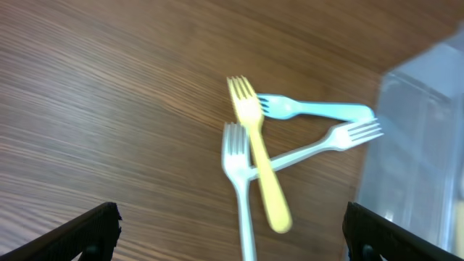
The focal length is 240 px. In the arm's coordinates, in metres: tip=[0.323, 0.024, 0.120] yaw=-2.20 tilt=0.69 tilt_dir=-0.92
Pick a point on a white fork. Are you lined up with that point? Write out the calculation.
White fork: pixel (235, 145)
Spot straight below the gripper: (198, 193)
Offset right in the picture ≈ 0.036 m
Offset up in the picture ≈ 0.047 m
Picture right, in the arm's axes = (cos(yaw), sin(yaw)) = (cos(-2.20), sin(-2.20)) = (-0.589, -0.808)
Picture up, in the arm's axes = (-sin(yaw), cos(yaw)) = (0.808, -0.589)
Move = offset right · picture right + offset up · picture up = 0.036 · (-0.589, -0.808) + 0.047 · (0.808, -0.589) = (0.017, -0.057) m
New position = tip + move = (0.323, 0.024) + (0.017, -0.057) = (0.340, -0.033) m
Length of the move = √(0.017² + (-0.057)²) = 0.059 m
Lined up (within 0.02 m)? 0.059 ≥ 0.02, so no
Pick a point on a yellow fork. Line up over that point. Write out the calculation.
Yellow fork: pixel (247, 106)
Spot straight below the gripper: (198, 193)
Offset right in the picture ≈ 0.043 m
Offset up in the picture ≈ 0.084 m
Picture right, in the arm's axes = (cos(yaw), sin(yaw)) = (cos(-2.20), sin(-2.20)) = (-0.589, -0.808)
Picture up, in the arm's axes = (-sin(yaw), cos(yaw)) = (0.808, -0.589)
Move = offset right · picture right + offset up · picture up = 0.043 · (-0.589, -0.808) + 0.084 · (0.808, -0.589) = (0.043, -0.084) m
New position = tip + move = (0.323, 0.024) + (0.043, -0.084) = (0.366, -0.060) m
Length of the move = √(0.043² + (-0.084)²) = 0.094 m
Lined up before the move (within 0.02 m)? 0.094 ≥ 0.02, so no
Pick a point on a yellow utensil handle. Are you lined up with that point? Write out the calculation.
Yellow utensil handle: pixel (276, 206)
Spot straight below the gripper: (198, 193)
Offset right in the picture ≈ 0.075 m
Offset up in the picture ≈ -0.012 m
Picture right, in the arm's axes = (cos(yaw), sin(yaw)) = (cos(-2.20), sin(-2.20)) = (-0.589, -0.808)
Picture up, in the arm's axes = (-sin(yaw), cos(yaw)) = (0.808, -0.589)
Move = offset right · picture right + offset up · picture up = 0.075 · (-0.589, -0.808) + (-0.012) · (0.808, -0.589) = (-0.054, -0.054) m
New position = tip + move = (0.323, 0.024) + (-0.054, -0.054) = (0.269, -0.030) m
Length of the move = √((-0.054)² + (-0.054)²) = 0.076 m
Lined up (within 0.02 m)? 0.076 ≥ 0.02, so no
